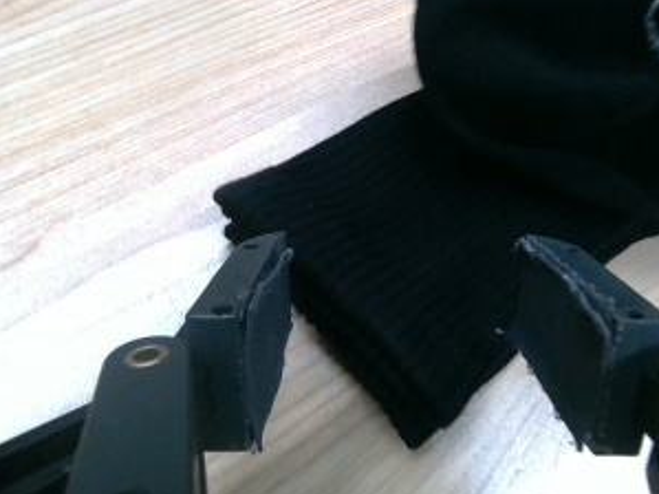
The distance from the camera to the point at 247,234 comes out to 11.6 centimeters.
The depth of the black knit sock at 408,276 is 11.1 centimeters.
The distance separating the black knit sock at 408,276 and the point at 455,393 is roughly 2.8 centimeters.
